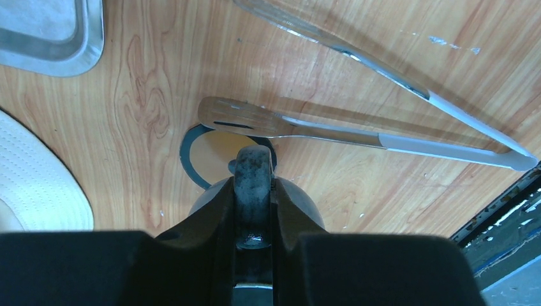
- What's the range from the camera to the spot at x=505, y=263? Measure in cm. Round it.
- Roughly 39 cm from the viewpoint.
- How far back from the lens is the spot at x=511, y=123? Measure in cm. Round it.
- Looks like 24 cm.
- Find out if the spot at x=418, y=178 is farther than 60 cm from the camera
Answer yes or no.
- no
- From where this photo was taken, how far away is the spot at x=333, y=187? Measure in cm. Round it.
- Roughly 28 cm from the viewpoint.
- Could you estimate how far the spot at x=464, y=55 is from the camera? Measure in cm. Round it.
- 20 cm, roughly.
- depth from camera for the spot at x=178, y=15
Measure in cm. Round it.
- Estimated at 17 cm.
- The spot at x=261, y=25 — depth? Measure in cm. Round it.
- Around 18 cm.
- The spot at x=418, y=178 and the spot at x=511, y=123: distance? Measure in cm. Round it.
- It comes to 9 cm.
